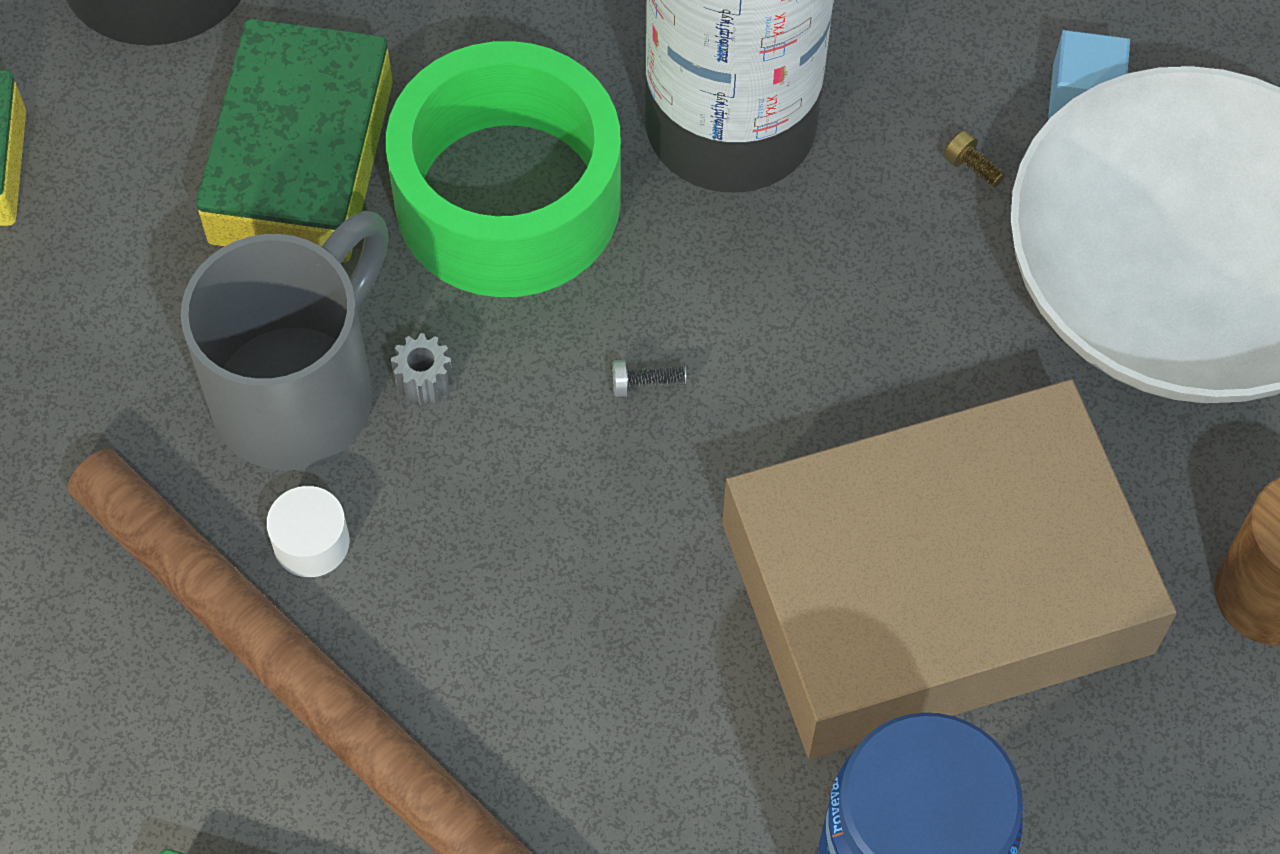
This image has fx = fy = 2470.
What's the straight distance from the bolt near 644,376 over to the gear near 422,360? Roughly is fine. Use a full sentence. The distance separating the bolt near 644,376 and the gear near 422,360 is roughly 92 mm.
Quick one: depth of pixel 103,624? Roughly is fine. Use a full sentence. Looking through the camera, pixel 103,624 is about 980 mm away.
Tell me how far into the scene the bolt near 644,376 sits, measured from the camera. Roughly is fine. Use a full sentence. The image puts the bolt near 644,376 at a depth of 1020 mm.
